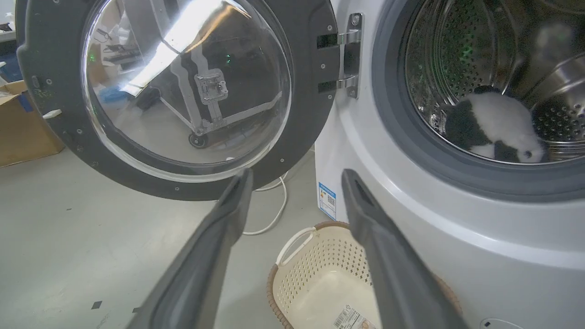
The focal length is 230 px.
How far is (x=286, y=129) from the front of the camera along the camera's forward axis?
404 mm

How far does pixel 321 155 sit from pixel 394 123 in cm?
21.9

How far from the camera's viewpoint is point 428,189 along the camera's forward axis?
14.92 inches

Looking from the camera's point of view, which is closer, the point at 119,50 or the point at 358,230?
the point at 358,230

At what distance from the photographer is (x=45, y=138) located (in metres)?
1.117

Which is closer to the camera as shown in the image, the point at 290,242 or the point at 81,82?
the point at 81,82

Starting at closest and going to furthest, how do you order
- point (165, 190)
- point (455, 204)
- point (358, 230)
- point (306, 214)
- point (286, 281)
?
1. point (358, 230)
2. point (455, 204)
3. point (165, 190)
4. point (286, 281)
5. point (306, 214)

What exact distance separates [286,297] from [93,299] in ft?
1.735

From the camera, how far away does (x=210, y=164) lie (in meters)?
0.402

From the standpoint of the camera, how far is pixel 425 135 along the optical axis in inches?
15.63

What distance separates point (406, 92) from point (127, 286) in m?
0.826

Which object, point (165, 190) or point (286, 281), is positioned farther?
point (286, 281)

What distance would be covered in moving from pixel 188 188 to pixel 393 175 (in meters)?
0.392

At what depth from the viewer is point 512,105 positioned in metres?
0.423

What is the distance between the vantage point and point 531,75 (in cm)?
46.0

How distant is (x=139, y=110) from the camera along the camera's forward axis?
32.6 centimetres

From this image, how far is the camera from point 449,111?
1.626 feet

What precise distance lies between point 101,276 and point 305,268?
59.3cm

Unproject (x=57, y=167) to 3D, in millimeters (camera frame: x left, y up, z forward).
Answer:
(1258, -27, 1151)

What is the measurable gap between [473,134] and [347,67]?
0.987 feet

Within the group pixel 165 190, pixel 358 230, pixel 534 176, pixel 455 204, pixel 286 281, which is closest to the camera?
pixel 358 230

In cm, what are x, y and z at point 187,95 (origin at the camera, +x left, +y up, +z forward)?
(15.0, 9.8, 32.2)

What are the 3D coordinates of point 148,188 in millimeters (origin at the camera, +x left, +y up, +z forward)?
(261, -49, 407)
